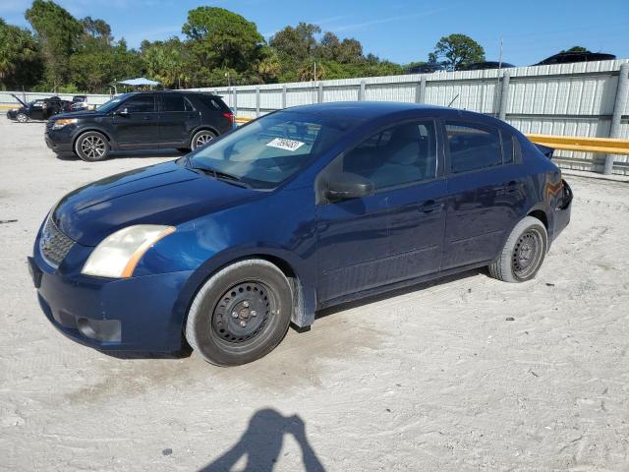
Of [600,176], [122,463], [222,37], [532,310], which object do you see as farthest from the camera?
[222,37]

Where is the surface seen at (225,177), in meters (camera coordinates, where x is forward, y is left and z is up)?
(3.51, 0.63, 0.42)

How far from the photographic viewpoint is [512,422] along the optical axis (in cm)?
267

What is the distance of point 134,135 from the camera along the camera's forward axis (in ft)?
40.1

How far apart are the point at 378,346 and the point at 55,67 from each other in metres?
66.6

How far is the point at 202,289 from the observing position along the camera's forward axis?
286 centimetres

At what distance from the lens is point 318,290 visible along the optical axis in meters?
3.35

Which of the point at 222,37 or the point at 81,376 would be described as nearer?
the point at 81,376

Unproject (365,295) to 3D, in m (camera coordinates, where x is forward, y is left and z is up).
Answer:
(3.65, -0.37, -0.44)

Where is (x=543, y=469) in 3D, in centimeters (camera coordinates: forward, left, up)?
(232, -108, -110)

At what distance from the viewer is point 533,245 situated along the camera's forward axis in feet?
15.4

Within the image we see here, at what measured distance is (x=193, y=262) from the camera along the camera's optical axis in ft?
9.12

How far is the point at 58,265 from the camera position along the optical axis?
2.89 m

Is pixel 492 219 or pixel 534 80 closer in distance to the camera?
pixel 492 219

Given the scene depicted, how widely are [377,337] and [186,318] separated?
4.64 feet

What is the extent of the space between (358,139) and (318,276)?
3.32 feet

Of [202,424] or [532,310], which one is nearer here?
[202,424]

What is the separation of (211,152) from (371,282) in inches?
67.6

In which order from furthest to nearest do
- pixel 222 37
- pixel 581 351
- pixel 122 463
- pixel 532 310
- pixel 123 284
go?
pixel 222 37 > pixel 532 310 > pixel 581 351 > pixel 123 284 > pixel 122 463

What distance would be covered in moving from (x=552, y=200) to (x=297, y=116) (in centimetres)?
260

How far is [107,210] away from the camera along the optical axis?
10.2 feet

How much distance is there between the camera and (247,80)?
61219 mm

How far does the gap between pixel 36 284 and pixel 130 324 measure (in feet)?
2.69
